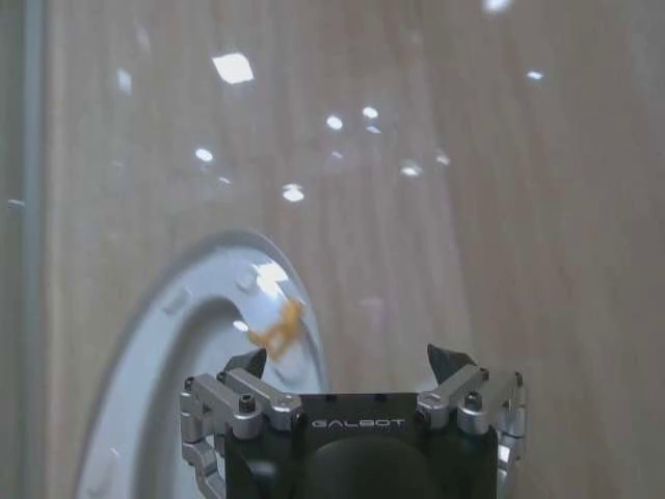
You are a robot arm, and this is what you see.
What distance is there between the surface at (294, 133) and the lid located at (167, 364) (centimetres)? Format: JSON Answer: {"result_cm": 52}
please estimate depth for the lid located at (167, 364)
(in centimetres) Format: JSON Answer: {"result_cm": 54}
Please report the distance between the lens and the surface at (41, 277). (in centimetres) Format: JSON Answer: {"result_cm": 86}
Could you figure out which of the surface at (541, 391) and the surface at (25, 130) is farther away? Format: JSON Answer: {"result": "surface at (25, 130)"}
Depth of the surface at (294, 133) from the viewer (centimetres)? Format: JSON Answer: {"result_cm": 87}
How far is the surface at (238, 57) from where the picture was taken (centimetres)? Format: JSON Answer: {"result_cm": 92}
how far is it the surface at (41, 277) to the surface at (516, 278)
(in centimetres) Format: JSON Answer: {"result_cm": 108}
When you look at this photo, can you tell me which of the two, the surface at (427, 298) or the surface at (516, 278), is positioned farther away from the camera that took it? Format: JSON Answer: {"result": "surface at (427, 298)"}
